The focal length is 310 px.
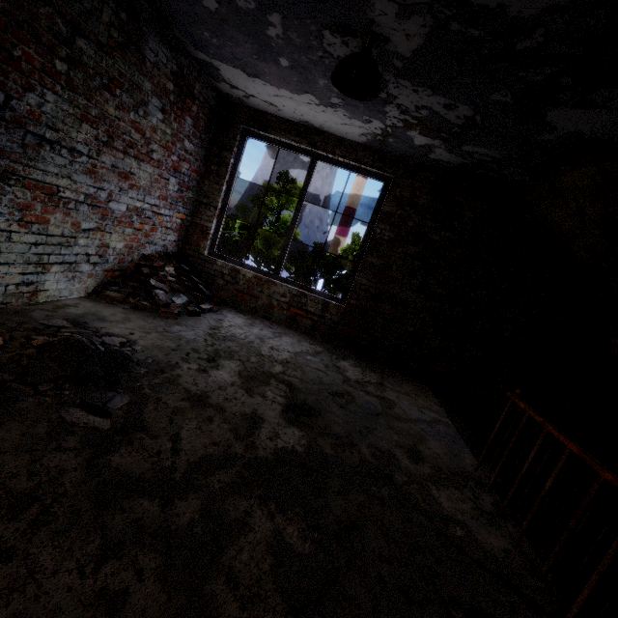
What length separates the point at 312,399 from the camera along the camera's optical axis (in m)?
3.17

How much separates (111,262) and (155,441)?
9.51ft

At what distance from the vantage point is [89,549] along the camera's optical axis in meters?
1.25

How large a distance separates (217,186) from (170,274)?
68.6 inches

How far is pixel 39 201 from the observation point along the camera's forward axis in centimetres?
279

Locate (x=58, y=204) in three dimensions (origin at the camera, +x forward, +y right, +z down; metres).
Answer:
(2.98, -2.41, -1.01)

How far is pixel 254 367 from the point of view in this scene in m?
3.42

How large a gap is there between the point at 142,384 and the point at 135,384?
5 centimetres

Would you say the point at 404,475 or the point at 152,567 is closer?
the point at 152,567

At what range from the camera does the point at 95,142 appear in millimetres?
3113

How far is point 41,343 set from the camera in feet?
7.44

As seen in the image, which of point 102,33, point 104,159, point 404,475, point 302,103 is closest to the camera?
point 404,475

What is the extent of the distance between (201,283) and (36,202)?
2491mm

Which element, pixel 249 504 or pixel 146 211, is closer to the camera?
pixel 249 504

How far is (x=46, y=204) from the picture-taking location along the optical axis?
113 inches

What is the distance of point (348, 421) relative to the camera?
2.98 meters

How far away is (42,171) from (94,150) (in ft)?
1.92

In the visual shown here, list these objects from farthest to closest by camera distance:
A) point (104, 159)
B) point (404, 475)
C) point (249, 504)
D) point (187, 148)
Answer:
point (187, 148) → point (104, 159) → point (404, 475) → point (249, 504)

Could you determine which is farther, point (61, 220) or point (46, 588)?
point (61, 220)

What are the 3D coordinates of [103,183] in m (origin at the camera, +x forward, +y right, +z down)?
(3.39, -2.25, -1.37)

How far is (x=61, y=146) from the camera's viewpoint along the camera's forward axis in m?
2.81

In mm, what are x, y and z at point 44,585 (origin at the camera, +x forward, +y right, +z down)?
(1103, -942, 987)

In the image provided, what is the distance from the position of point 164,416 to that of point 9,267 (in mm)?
2088
